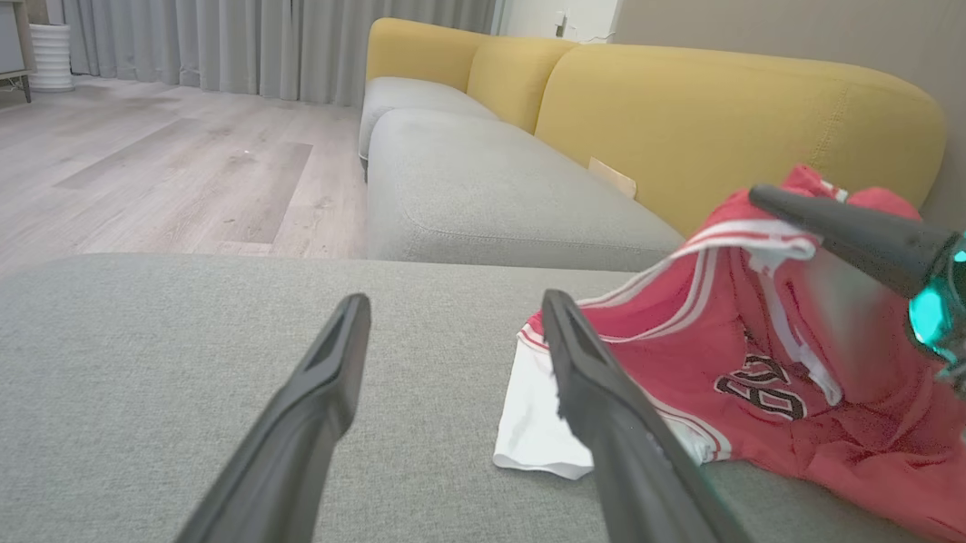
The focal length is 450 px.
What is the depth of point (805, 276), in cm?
24.4
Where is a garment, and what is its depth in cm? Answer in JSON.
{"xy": [754, 330], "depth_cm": 28.3}
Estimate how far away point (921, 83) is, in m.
0.758
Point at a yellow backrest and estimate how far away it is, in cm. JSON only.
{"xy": [701, 122], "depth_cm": 87.4}
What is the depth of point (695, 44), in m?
1.331
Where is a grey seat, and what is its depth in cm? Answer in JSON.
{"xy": [483, 199], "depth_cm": 75.7}
